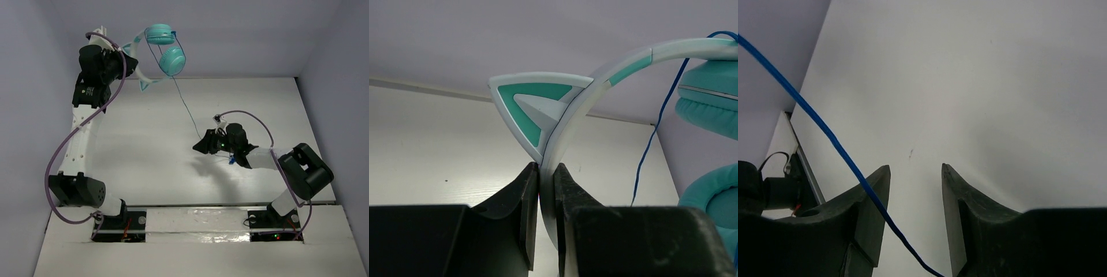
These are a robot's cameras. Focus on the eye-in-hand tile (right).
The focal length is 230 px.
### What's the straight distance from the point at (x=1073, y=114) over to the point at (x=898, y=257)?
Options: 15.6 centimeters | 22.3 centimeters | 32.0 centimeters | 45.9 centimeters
22.3 centimeters

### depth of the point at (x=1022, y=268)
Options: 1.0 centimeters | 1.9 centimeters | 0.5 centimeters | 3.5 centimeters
3.5 centimeters

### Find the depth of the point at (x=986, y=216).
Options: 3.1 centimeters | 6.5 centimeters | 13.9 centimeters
6.5 centimeters

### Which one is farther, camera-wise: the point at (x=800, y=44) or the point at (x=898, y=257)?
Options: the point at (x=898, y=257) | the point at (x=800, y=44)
the point at (x=800, y=44)

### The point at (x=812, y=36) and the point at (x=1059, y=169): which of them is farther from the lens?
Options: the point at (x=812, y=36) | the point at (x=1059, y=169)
the point at (x=812, y=36)

